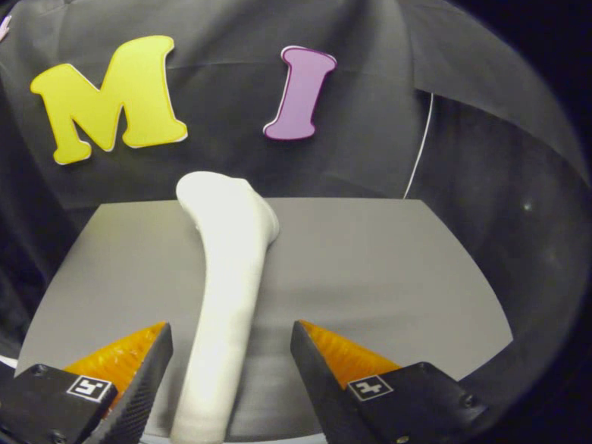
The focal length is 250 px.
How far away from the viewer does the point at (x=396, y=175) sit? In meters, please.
I'd say 0.756 meters.
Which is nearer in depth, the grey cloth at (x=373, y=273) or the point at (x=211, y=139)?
I'd say the grey cloth at (x=373, y=273).
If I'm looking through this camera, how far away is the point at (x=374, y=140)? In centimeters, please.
Roughly 66.9 centimeters from the viewpoint.
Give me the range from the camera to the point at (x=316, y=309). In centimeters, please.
Estimated at 21.2 centimeters.
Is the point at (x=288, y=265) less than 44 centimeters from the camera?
Yes.
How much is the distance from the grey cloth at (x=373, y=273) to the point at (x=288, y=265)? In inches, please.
Straight line: 3.8 inches.
